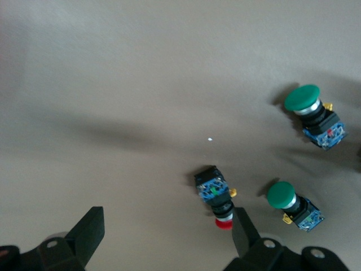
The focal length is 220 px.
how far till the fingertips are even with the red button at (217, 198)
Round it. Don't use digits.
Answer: eleven centimetres
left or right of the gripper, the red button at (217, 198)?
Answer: right
